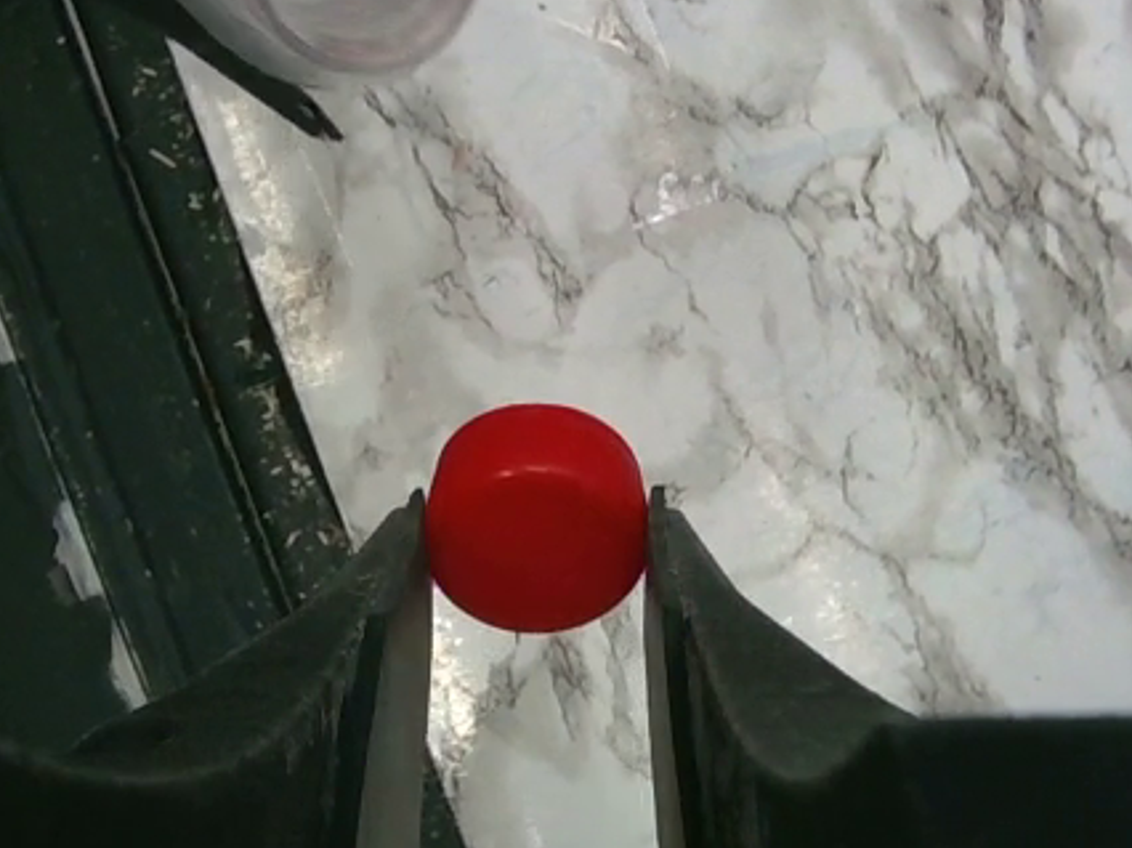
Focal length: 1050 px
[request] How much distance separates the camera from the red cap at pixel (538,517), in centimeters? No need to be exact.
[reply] Around 13 centimeters.
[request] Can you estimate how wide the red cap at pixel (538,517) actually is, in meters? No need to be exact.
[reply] It's about 0.03 meters across.
